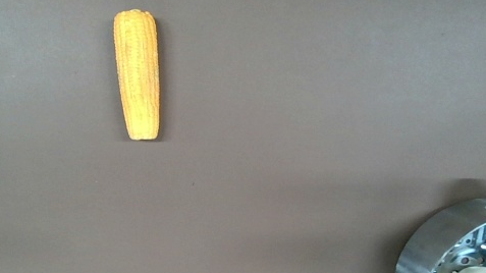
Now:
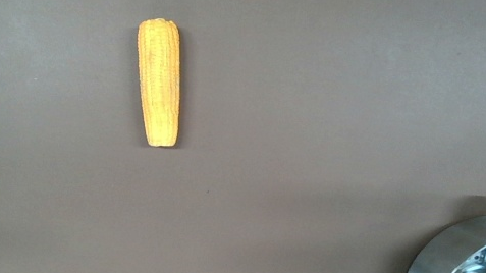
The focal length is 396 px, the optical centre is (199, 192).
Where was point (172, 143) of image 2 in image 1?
[154, 136]
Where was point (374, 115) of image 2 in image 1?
[359, 100]
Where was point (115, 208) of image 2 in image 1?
[100, 204]
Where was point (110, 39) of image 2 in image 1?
[87, 32]
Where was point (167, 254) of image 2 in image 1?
[155, 248]
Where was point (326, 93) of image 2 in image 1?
[309, 79]
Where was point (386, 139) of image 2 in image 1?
[372, 124]
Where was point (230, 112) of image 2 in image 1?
[212, 102]
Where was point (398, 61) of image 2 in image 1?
[381, 44]
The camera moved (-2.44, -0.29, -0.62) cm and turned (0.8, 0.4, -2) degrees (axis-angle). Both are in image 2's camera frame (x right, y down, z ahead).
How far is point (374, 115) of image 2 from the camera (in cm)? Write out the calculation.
In image 1: (359, 100)
Lens distortion: small
Without the rotation = (359, 100) rotated by (-0.8, -0.4, 2) degrees = (358, 112)
Parallax in x = 358 - 374 = -16 px
Pixels from centre = 358 - 199 = 159 px
Depth = (focal length · move right - pixels from centre · move ahead) / parallax = (396 · (-2.44) - 159 · (-0.62)) / (-16) = (-966.24 - (-98.58)) / (-16) = -867.66 / (-16) = 54.2 cm
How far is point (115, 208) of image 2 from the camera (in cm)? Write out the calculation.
In image 1: (100, 204)
Lens distortion: small
Without the rotation = (100, 204) rotated by (-0.8, -0.4, 2) degrees = (97, 206)
Parallax in x = 97 - 115 = -18 px
Pixels from centre = 97 - 199 = -102 px
Depth = (focal length · move right - pixels from centre · move ahead) / parallax = (396 · (-2.44) - (-102) · (-0.62)) / (-18) = (-966.24 - 63.24) / (-18) = -1029.48 / (-18) = 57.2 cm
